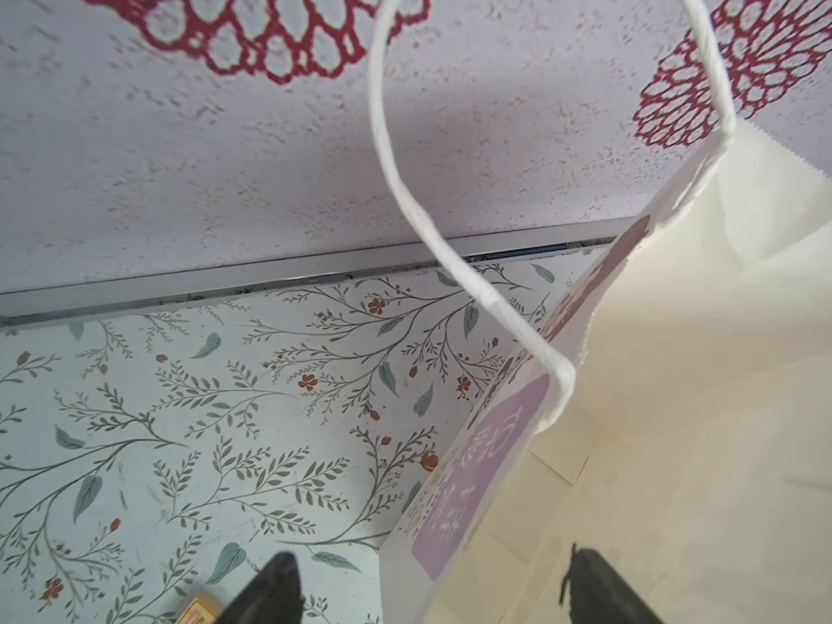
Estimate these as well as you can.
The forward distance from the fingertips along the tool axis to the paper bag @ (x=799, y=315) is 10.5 cm.
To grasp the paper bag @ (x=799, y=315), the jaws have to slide right.
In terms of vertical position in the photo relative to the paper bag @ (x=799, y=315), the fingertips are further down.
